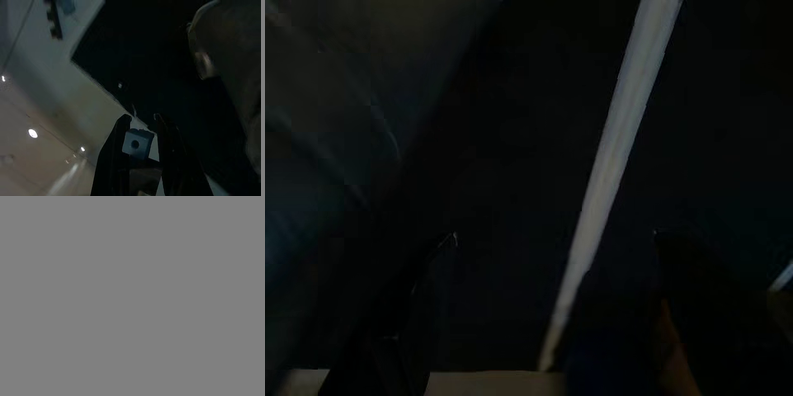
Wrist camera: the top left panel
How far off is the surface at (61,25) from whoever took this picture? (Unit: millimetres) approx. 588 mm
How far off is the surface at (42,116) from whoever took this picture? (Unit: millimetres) approx. 863 mm
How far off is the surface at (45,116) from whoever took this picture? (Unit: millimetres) approx. 858 mm
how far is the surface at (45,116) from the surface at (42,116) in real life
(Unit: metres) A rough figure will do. approx. 0.02 m
